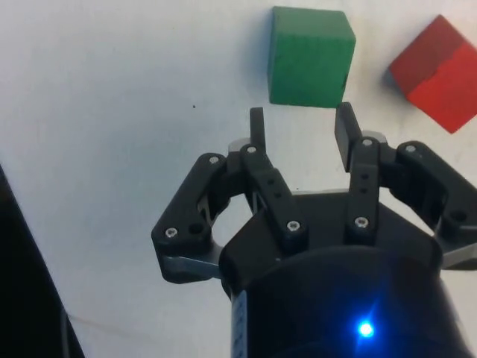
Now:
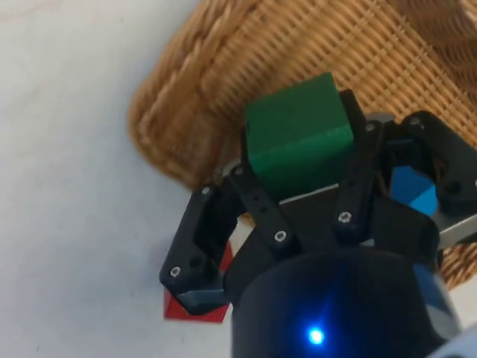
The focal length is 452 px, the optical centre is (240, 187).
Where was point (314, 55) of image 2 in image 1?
out of view
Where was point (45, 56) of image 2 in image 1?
out of view
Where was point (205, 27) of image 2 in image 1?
out of view
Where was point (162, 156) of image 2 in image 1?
out of view
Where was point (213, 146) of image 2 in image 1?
out of view
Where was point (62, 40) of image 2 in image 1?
out of view
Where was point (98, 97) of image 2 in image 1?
out of view
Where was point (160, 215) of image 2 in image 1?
out of view
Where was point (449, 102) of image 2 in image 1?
out of view
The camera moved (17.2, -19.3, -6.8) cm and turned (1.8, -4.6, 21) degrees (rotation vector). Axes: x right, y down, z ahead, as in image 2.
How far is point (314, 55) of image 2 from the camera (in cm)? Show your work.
Same point in image 1: out of view, so can't triangulate
Depth ≈ 29.2 cm
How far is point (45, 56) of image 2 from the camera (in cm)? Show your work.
Same point in image 1: out of view, so can't triangulate
Depth ≈ 28.3 cm
